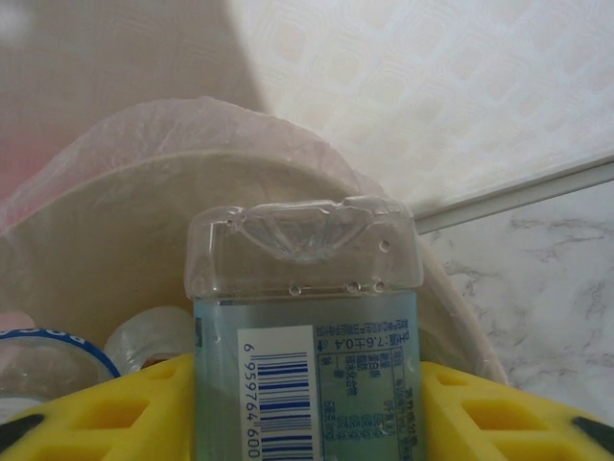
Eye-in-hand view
<question>If I'm looking through this camera, how far away is pixel column 284, row 30, in cm? Number only.</question>
<answer>25.5</answer>
<question>If I'm looking through this camera, how far away is pixel column 395, row 217, in cm? Number only.</question>
<answer>8.6</answer>
<question>If I'm looking through this camera, how far away is pixel column 115, row 36, in cm? Number only.</question>
<answer>23.9</answer>
<question>If I'm looking through this camera, how far away is pixel column 404, row 149, in cm? Number only.</question>
<answer>37.0</answer>
